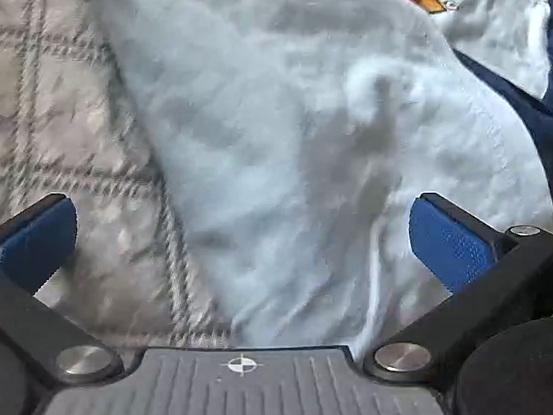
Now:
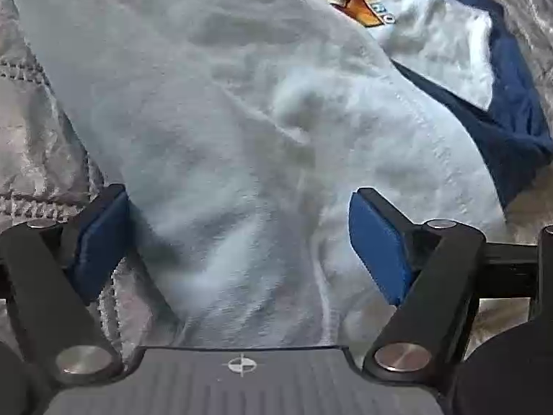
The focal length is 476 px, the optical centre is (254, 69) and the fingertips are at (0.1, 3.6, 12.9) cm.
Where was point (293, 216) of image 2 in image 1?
[349, 211]
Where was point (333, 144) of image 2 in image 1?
[397, 131]
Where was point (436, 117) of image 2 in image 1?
[494, 107]
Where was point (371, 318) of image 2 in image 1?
[422, 305]
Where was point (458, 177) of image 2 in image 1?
[513, 168]
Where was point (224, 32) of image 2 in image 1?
[296, 20]
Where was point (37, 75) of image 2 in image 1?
[113, 58]
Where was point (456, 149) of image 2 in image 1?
[511, 139]
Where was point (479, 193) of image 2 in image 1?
[531, 184]
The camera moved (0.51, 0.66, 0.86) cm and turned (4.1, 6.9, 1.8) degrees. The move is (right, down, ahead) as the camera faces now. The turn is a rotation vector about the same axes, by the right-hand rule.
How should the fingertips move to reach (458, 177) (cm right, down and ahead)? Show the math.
In image 1: (513, 168)
Lens distortion: large, but it mostly cancels out here
With the camera's turn undone = (513, 168) rotated by (-4.1, -6.9, -1.8) degrees = (450, 190)
Parallax in y = 190 - 177 = 13 px
Pixels from centre = 190 - 69 = 121 px
Depth = (focal length * move down - pixels from centre * move ahead) / parallax = (476 * 0.66 - 121 * 0.86) / 13 = (314.16 - 104.06) / 13 = 210.1 / 13 = 16.2 cm
Right of the camera: about 7.6 cm
Down from the camera: about 4.0 cm
Offset = (right, down, depth) - fingertips = (7.6, 4.0, 16.2) - (0.1, 3.6, 12.9) = (7.5, 0.4, 3.3) cm
Between the fingers? no
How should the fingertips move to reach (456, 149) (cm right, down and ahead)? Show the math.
In image 1: (511, 139)
Lens distortion: large, but it mostly cancels out here
With the camera's turn undone = (511, 139) rotated by (-4.1, -6.9, -1.8) degrees = (446, 162)
Parallax in y = 162 - 149 = 13 px
Pixels from centre = 162 - 69 = 93 px
Depth = (focal length * move down - pixels from centre * move ahead) / parallax = (476 * 0.66 - 93 * 0.86) / 13 = (314.16 - 79.98) / 13 = 234.18 / 13 = 18.0 cm
Right of the camera: about 8.2 cm
Down from the camera: about 3.3 cm
Offset = (right, down, depth) - fingertips = (8.2, 3.3, 18.0) - (0.1, 3.6, 12.9) = (8.1, -0.3, 5.1) cm
Between the fingers? no
